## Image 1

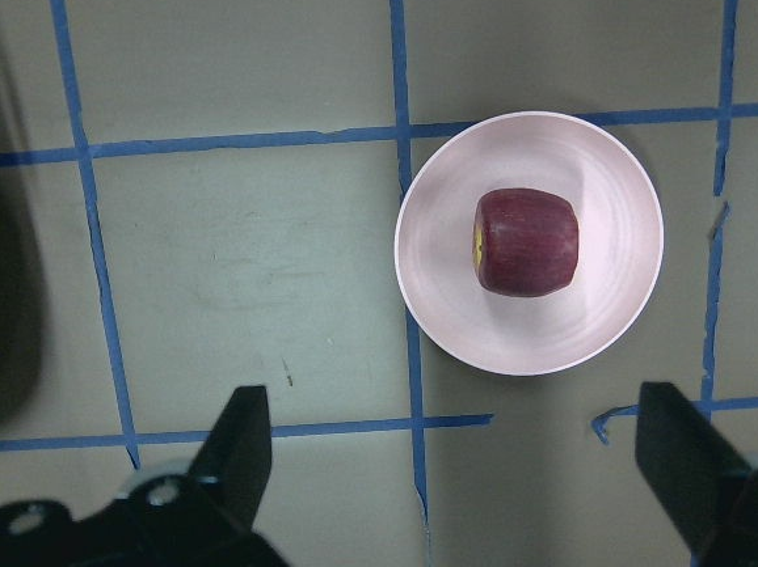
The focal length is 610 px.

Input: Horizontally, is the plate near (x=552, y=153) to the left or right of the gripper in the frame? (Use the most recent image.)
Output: right
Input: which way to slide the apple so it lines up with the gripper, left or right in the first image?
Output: left
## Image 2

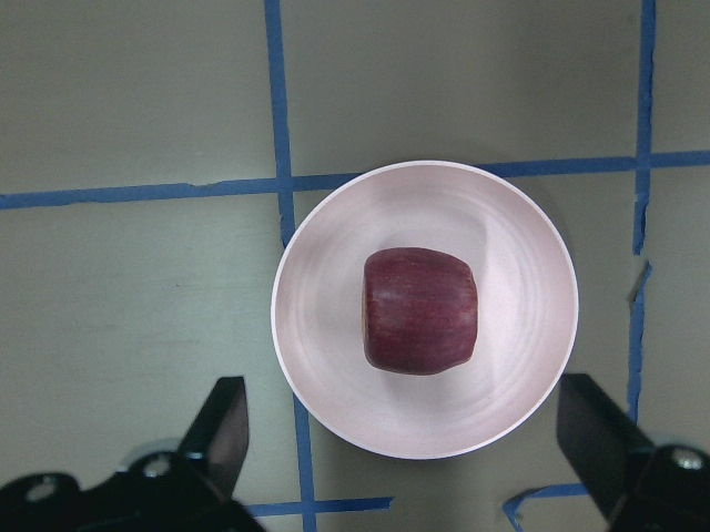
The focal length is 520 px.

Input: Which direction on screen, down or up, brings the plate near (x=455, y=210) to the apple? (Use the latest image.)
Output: down
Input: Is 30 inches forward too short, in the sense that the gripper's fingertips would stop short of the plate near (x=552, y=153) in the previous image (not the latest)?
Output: nope
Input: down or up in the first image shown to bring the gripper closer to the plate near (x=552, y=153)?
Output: up
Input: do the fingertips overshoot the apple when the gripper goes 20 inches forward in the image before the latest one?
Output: yep
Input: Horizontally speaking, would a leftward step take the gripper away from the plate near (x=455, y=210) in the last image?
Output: yep
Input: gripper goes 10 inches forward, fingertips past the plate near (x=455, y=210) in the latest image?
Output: yep
